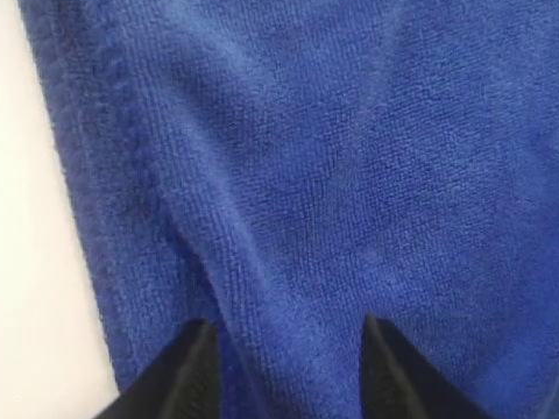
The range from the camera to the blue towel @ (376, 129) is 0.147 metres.
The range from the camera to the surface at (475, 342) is 0.165 metres.
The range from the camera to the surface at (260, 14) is 0.132 metres.
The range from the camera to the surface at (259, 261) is 0.139 metres.
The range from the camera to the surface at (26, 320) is 0.133 metres.
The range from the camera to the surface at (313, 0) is 0.136 metres.
